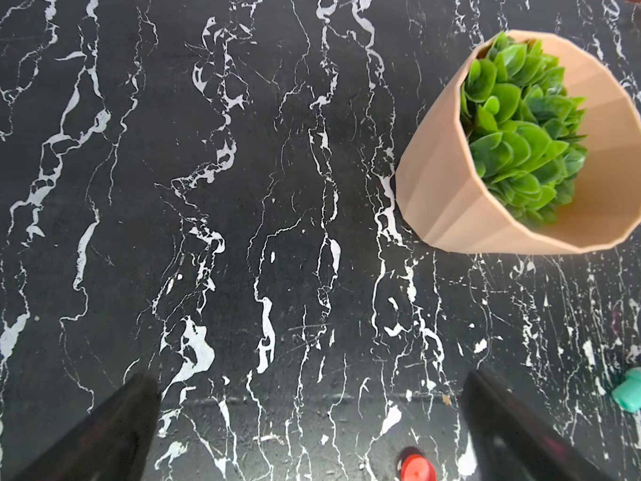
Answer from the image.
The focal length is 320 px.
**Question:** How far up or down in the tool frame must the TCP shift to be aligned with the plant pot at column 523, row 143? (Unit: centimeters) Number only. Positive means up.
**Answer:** 3.9

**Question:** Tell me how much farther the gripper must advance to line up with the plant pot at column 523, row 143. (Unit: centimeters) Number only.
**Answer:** 11.2

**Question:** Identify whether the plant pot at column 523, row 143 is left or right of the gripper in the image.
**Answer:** right

